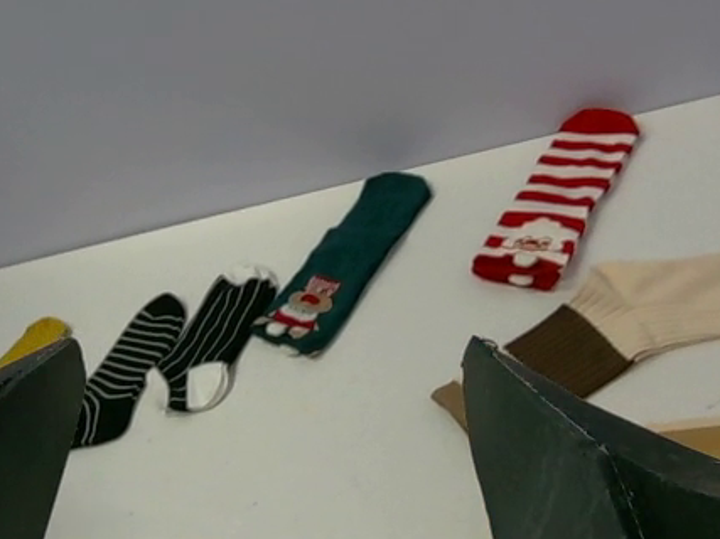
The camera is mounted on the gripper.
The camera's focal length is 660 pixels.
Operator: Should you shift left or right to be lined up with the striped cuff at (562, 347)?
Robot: right
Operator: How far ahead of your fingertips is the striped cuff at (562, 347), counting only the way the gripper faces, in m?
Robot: around 0.219m
